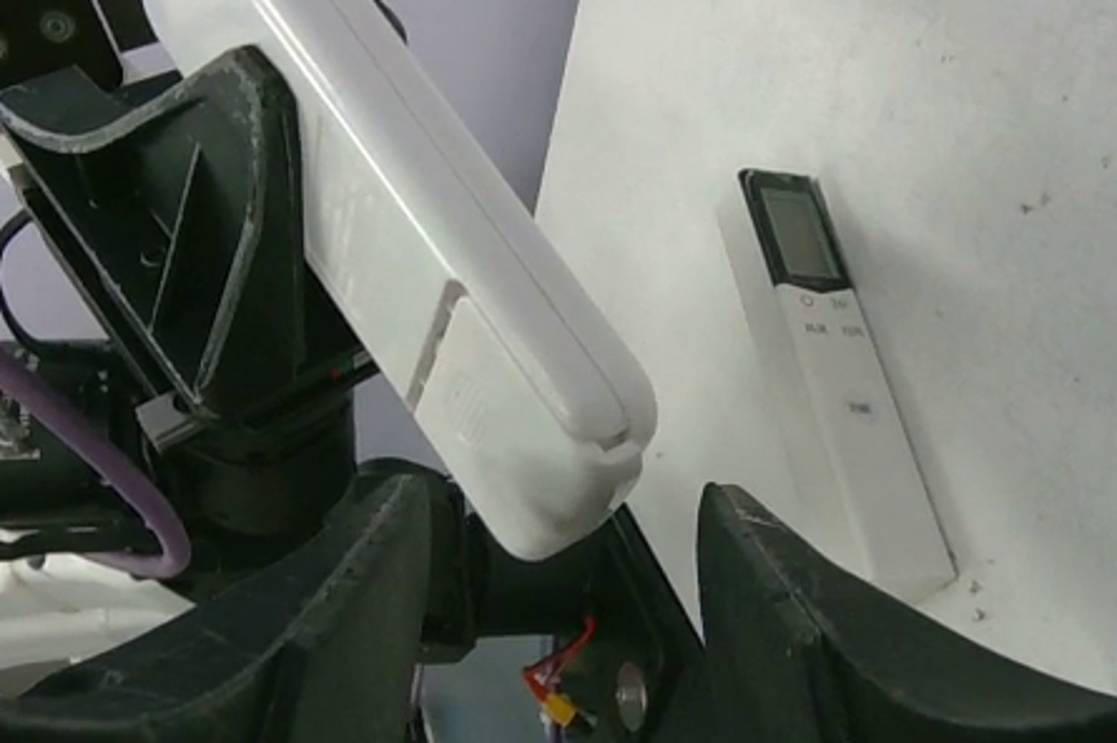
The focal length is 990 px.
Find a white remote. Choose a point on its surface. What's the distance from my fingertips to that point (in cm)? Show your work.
Where the fingertips would meet: pixel (560, 502), depth ≈ 14.9 cm
White remote: pixel (872, 520), depth ≈ 27.3 cm
Forward = object depth - fingertip depth = 27.3 - 14.9 = 12.4 cm
Right of the fingertips ≈ 8.4 cm
Down from the fingertips ≈ 2.1 cm
Distance = √(forward² + right² + down²) = √(12.4² + 8.4² + 2.1²) = 15.1 cm
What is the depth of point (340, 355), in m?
0.220
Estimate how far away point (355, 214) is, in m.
0.154
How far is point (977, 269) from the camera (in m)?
0.272
